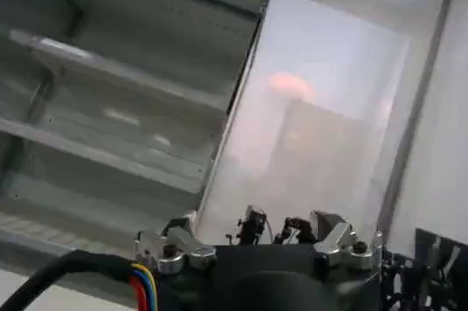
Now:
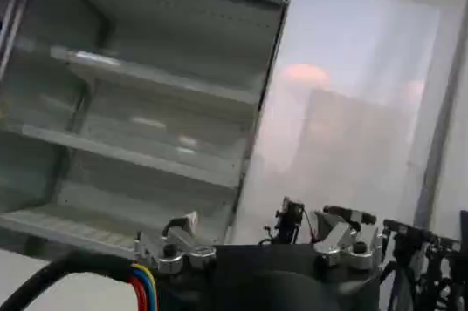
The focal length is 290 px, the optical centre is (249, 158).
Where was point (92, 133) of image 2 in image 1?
[51, 125]
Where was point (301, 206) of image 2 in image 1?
[263, 216]
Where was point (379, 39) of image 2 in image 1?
[352, 58]
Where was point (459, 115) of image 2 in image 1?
[421, 137]
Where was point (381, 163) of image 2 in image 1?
[346, 178]
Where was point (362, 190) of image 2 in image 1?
[326, 203]
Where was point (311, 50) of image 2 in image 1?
[286, 62]
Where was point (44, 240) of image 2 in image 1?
out of view
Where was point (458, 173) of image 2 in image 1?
[417, 193]
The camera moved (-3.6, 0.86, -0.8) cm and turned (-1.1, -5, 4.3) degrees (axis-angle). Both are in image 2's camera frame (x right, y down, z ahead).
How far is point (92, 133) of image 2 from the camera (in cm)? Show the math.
Match in image 1: (51, 125)
Lens distortion: small
Corrected for the turn = (51, 125) rotated by (1.1, 5, -4.3) degrees = (84, 135)
Disparity in x = 84 - 92 = -8 px, too small to triangulate
Depth by eye ~ 150.6 cm
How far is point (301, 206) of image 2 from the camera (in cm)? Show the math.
Match in image 1: (263, 216)
Lens distortion: small
Corrected for the turn = (263, 216) rotated by (1.1, 5, -4.3) degrees = (293, 209)
Disparity in x = 293 - 301 = -8 px, too small to triangulate
Depth by eye ~ 116.0 cm
